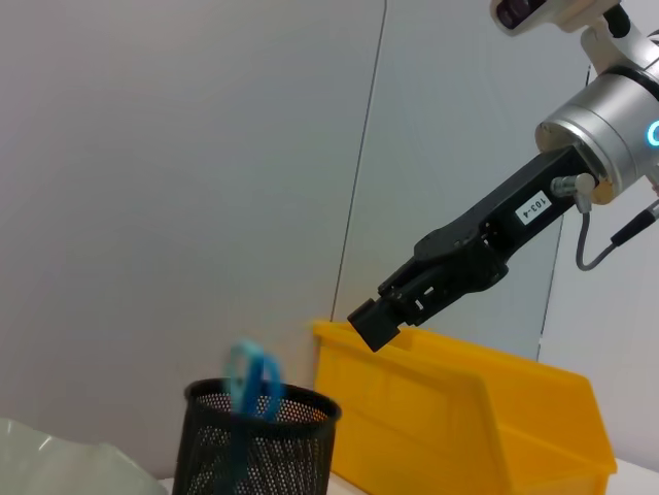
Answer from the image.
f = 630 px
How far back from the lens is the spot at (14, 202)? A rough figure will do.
approximately 0.38 m
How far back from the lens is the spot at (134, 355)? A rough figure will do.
approximately 0.44 m
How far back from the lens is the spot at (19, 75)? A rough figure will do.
approximately 0.37 m
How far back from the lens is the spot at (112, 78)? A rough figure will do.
approximately 0.41 m
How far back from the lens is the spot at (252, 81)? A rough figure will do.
approximately 0.48 m
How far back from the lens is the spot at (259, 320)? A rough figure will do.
approximately 0.51 m
